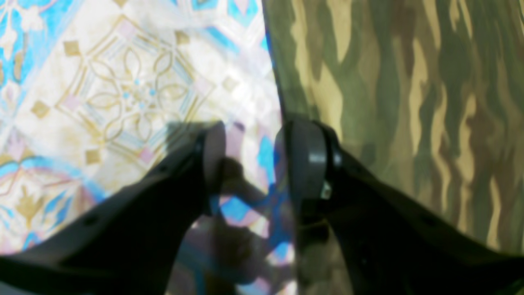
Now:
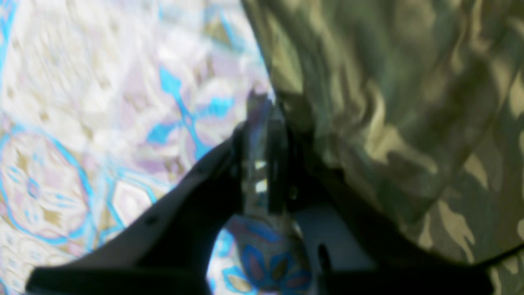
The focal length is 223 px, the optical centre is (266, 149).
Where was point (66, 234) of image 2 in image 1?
out of view
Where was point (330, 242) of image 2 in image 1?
on the gripper
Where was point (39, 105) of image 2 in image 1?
out of view
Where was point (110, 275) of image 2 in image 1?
on the gripper
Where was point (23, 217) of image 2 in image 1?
out of view
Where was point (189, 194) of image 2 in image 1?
on the gripper
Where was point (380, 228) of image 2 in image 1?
on the gripper
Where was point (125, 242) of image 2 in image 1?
on the gripper
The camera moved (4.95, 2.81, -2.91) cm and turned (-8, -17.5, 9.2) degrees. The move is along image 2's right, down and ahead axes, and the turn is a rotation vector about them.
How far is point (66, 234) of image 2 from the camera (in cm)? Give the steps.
In image 1: out of view, so can't triangulate
Depth by eye ≈ 15.9 cm
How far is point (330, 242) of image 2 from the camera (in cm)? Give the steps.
In image 1: it moves with the camera, so can't triangulate
Depth by eye ≈ 7.2 cm
